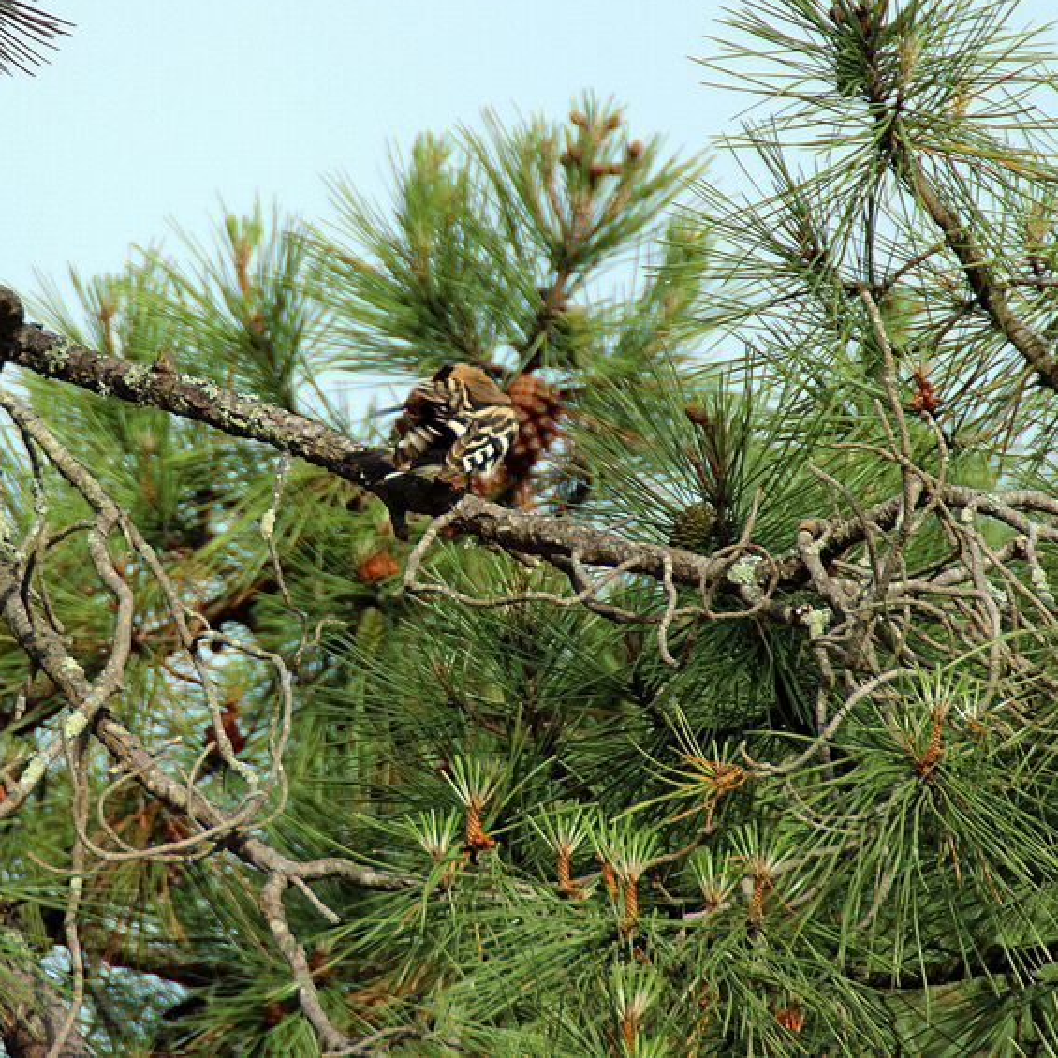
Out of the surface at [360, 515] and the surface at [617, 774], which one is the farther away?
The surface at [360, 515].
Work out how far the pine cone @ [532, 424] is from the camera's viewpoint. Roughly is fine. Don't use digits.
One hundred seventy-nine centimetres.
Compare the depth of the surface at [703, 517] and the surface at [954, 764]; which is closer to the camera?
The surface at [954, 764].
